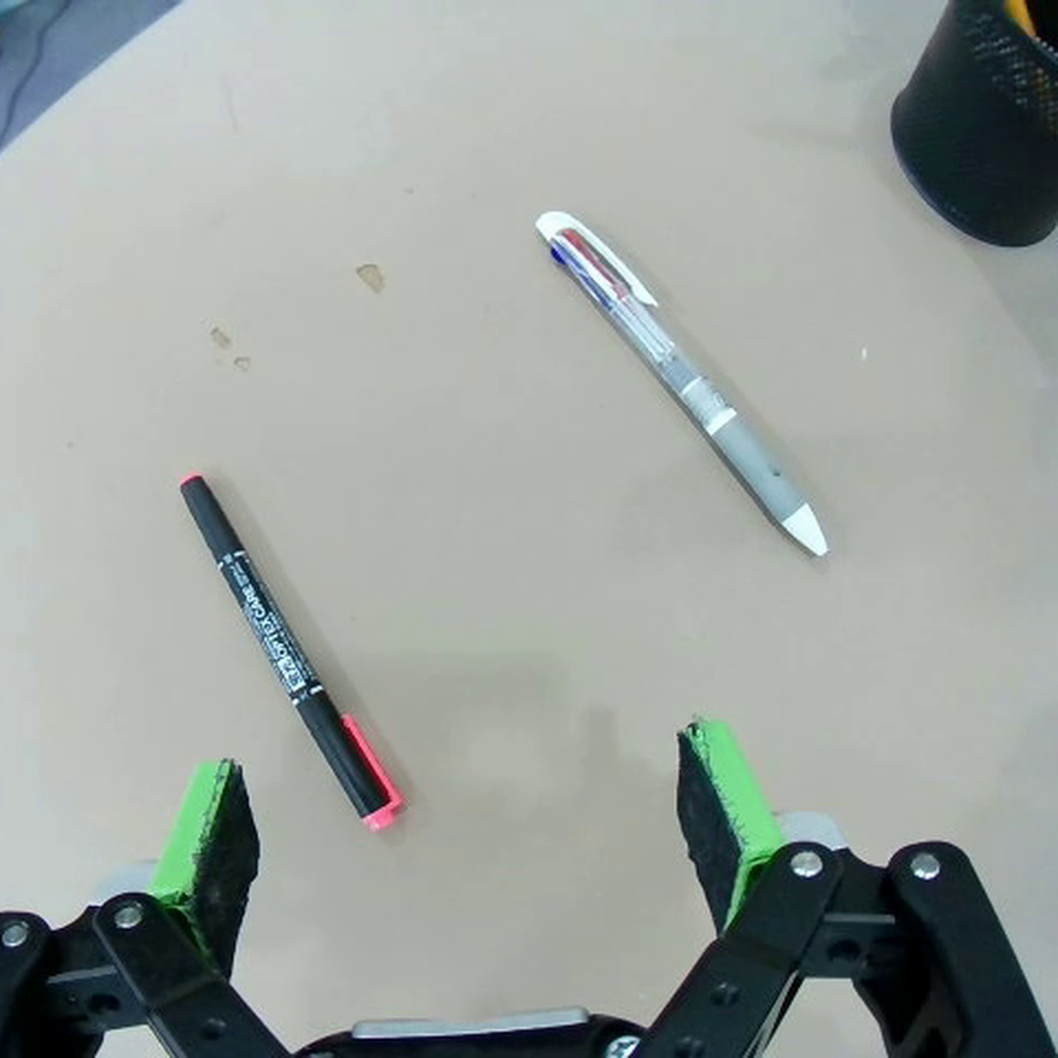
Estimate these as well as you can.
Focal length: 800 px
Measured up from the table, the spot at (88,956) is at sixteen centimetres.
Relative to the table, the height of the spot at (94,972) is sixteen centimetres.
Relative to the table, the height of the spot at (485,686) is zero centimetres.
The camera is twenty-five centimetres above the table.
